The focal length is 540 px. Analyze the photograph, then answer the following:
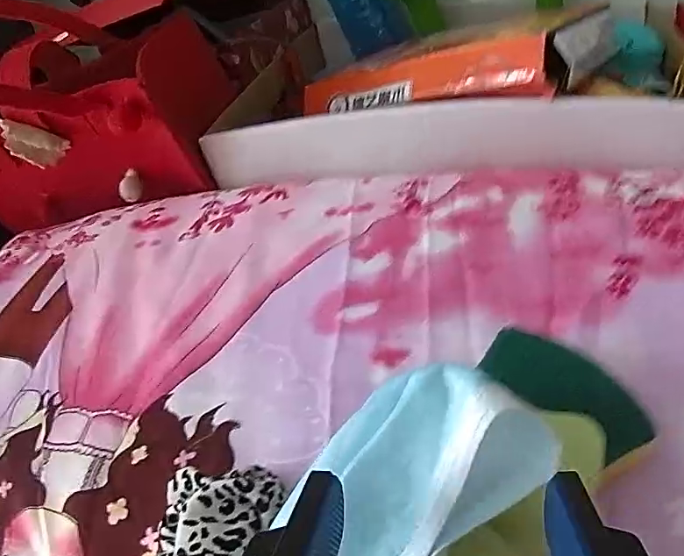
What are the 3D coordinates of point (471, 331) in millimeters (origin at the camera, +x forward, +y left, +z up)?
(253, -62, -26)

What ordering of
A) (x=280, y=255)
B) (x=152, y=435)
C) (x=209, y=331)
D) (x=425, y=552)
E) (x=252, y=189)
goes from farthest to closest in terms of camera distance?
(x=252, y=189) → (x=280, y=255) → (x=209, y=331) → (x=152, y=435) → (x=425, y=552)

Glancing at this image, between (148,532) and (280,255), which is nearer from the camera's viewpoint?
(148,532)

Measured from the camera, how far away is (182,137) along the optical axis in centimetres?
41.4

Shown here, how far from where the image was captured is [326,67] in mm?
669

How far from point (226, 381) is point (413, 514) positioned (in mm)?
167

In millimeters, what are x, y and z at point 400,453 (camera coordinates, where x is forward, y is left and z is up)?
(132, -14, -45)

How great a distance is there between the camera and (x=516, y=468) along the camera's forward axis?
0.417ft

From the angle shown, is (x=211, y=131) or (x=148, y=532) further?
(x=211, y=131)

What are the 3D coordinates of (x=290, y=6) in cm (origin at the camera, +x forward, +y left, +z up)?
(59.7, 7.4, 33.0)

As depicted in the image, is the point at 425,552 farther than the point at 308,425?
No

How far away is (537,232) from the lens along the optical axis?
0.293m

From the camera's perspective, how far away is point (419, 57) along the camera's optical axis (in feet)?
1.295

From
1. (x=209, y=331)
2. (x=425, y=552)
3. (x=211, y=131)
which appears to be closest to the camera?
(x=425, y=552)

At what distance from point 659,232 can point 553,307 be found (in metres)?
0.087

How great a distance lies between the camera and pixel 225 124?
18.54 inches

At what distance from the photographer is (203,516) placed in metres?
0.171

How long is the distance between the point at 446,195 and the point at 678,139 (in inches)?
6.75

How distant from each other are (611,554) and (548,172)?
31.1cm

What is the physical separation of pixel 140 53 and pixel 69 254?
0.561 feet

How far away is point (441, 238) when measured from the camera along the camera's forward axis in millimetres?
307

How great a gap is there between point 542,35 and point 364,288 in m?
0.208

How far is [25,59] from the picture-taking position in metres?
0.374
